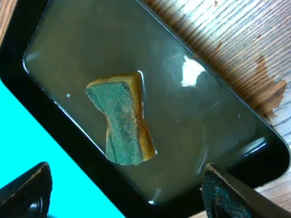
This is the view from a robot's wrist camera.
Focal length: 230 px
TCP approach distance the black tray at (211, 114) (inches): 4.4
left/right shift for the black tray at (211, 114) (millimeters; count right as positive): +79
